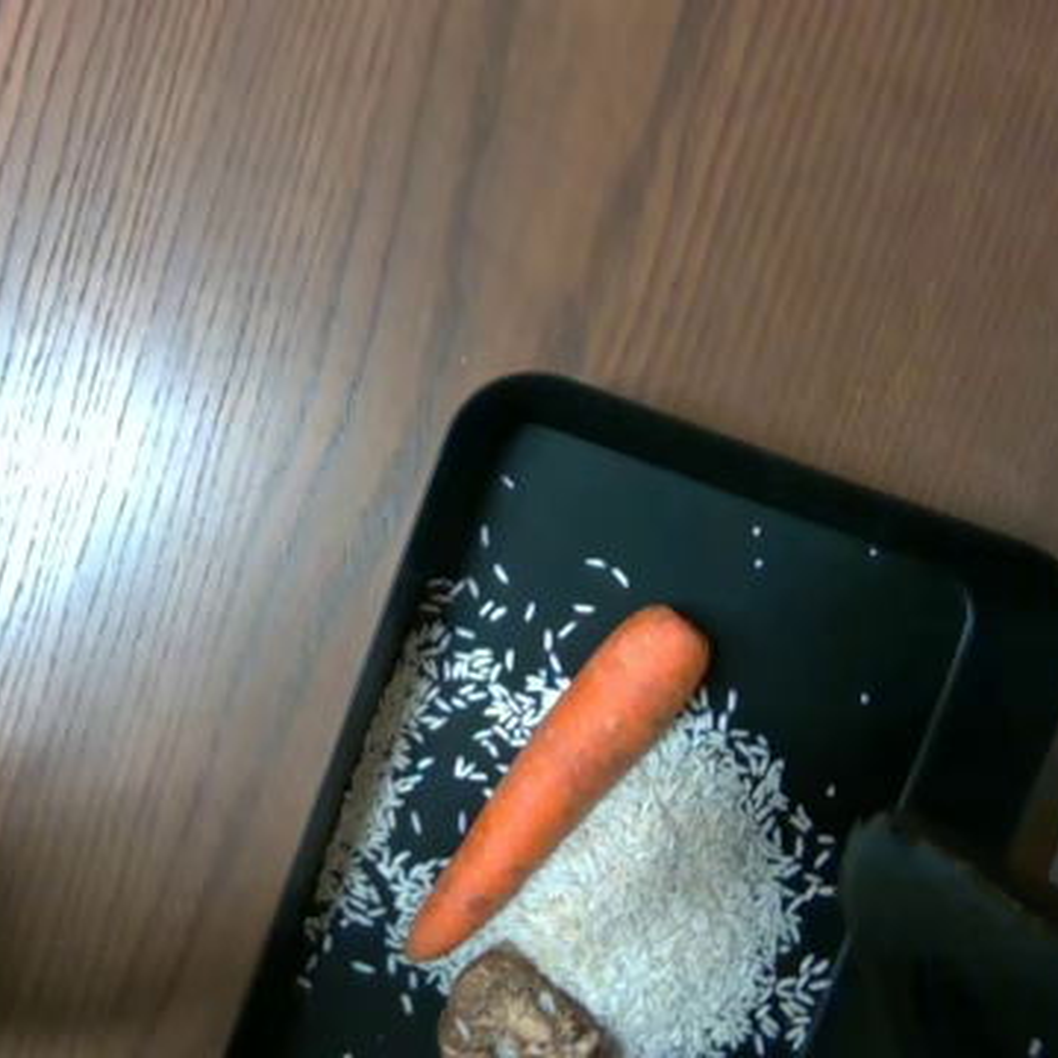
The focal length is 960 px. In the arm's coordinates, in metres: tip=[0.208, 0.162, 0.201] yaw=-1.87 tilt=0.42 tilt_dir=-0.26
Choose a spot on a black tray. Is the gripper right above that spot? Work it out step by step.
Black tray: pixel (897, 627)
Where the gripper would land: (403, 618)
Error right in the picture ≈ 0.155 m
Error up in the picture ≈ -0.001 m
Picture right, in the arm's axes = (cos(yaw), sin(yaw)) = (cos(-1.87), sin(-1.87)) = (-0.295, -0.956)
Picture up, in the arm's axes = (-sin(yaw), cos(yaw)) = (0.956, -0.295)
Move = error right × picture right + error up × picture up = 0.155 × (-0.295, -0.956) + (-0.001) × (0.956, -0.295) = (-0.047, -0.148) m
Goal = tip + move = (0.208, 0.162) + (-0.047, -0.148) = (0.161, 0.014) m
Distance to move = √((-0.047)² + (-0.148)²) = 0.155 m
Lined up (within 0.02 m)? 0.155 ≥ 0.02, so no
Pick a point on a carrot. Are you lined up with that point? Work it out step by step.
Carrot: pixel (621, 703)
Where the gripper would land: (403, 618)
Error right in the picture ≈ 0.064 m
Error up in the picture ≈ -0.022 m
Picture right, in the arm's axes = (cos(yaw), sin(yaw)) = (cos(-1.87), sin(-1.87)) = (-0.295, -0.956)
Picture up, in the arm's axes = (-sin(yaw), cos(yaw)) = (0.956, -0.295)
Move = error right × picture right + error up × picture up = 0.064 × (-0.295, -0.956) + (-0.022) × (0.956, -0.295) = (-0.040, -0.055) m
Goal = tip + move = (0.208, 0.162) + (-0.040, -0.055) = (0.168, 0.107) m
Distance to move = √((-0.040)² + (-0.055)²) = 0.068 m
Lined up (within 0.02 m)? 0.068 ≥ 0.02, so no
